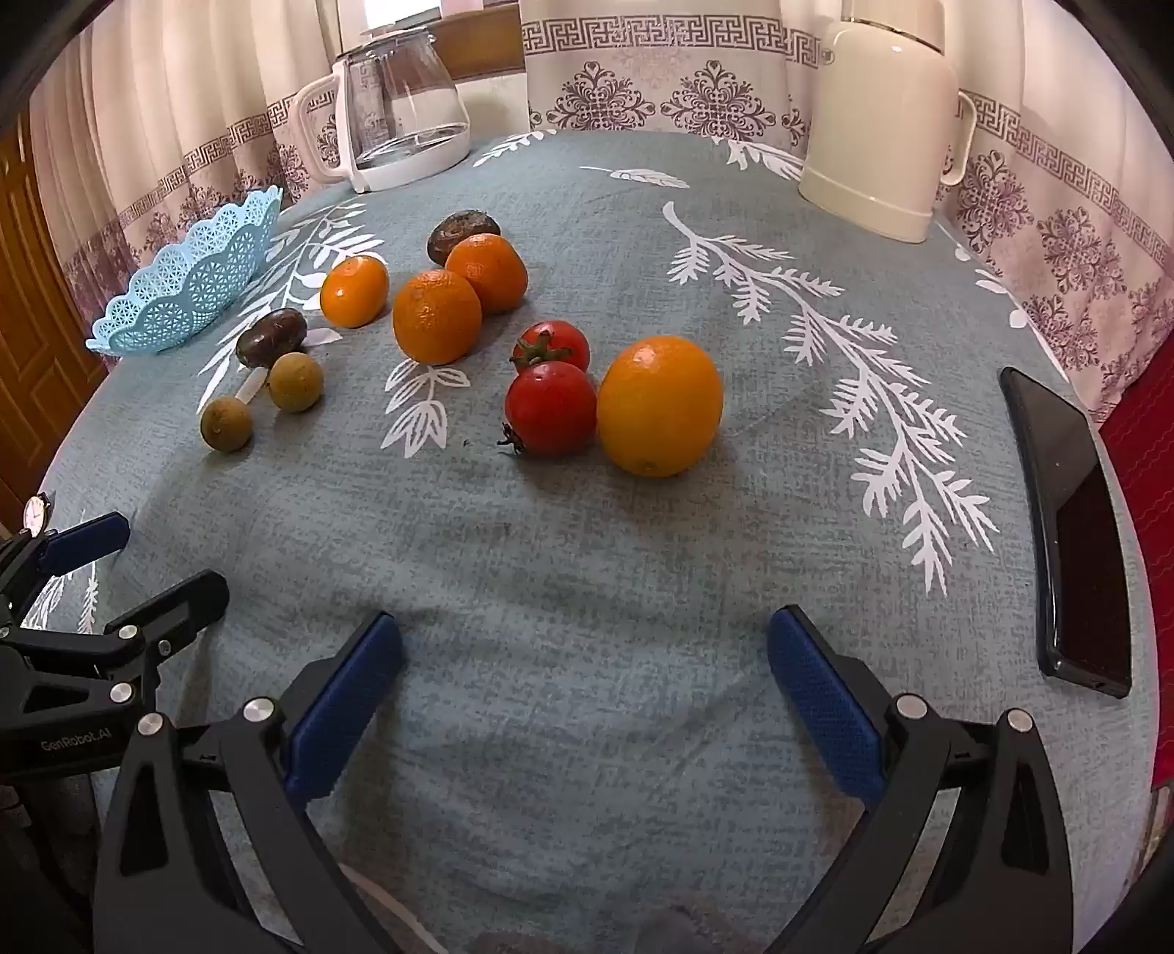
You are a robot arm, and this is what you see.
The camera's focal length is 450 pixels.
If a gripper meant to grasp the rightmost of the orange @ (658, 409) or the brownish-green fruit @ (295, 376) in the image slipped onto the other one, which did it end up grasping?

The brownish-green fruit.

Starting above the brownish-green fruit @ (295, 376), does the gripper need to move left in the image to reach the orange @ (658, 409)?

No.

